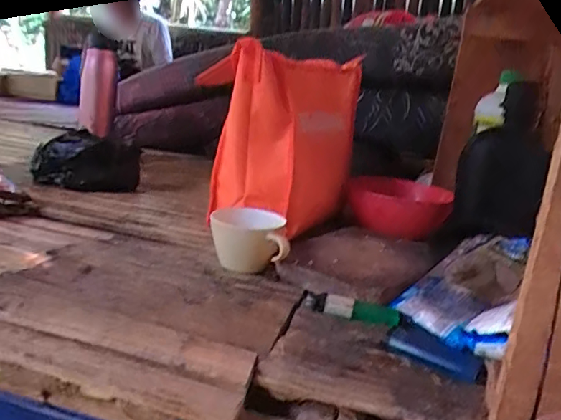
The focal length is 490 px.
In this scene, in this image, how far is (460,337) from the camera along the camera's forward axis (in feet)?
1.247

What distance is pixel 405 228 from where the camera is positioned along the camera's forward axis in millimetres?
663

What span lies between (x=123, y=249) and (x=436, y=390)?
0.348 meters

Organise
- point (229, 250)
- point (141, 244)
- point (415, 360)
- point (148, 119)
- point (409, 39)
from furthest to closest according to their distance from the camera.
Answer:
point (148, 119) > point (409, 39) > point (141, 244) > point (229, 250) > point (415, 360)

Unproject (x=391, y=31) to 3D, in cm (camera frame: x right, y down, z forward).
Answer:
(20.0, -32.3, 88.5)

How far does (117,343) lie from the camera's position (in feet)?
1.093

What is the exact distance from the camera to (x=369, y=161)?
39.19 inches

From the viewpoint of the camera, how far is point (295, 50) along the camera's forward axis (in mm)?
923

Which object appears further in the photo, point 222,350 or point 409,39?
point 409,39

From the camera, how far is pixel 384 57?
91.1 centimetres

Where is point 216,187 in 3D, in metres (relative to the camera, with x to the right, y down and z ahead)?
(-0.082, -0.029, 0.625)

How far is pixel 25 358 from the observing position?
0.313 meters

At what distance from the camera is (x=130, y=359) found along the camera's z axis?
32.2 cm

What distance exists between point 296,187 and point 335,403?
1.038 feet

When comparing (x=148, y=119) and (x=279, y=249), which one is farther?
(x=148, y=119)

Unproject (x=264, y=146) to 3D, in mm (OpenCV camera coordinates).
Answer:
(-19, -74, 573)

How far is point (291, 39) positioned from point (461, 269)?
0.604m

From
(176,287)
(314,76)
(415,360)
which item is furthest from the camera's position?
(314,76)

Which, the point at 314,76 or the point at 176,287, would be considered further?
the point at 314,76

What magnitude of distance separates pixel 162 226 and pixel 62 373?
0.998 ft

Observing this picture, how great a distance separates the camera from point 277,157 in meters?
0.567

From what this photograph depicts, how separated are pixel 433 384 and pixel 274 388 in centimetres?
10.9

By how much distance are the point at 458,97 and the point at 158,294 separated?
54.5 centimetres
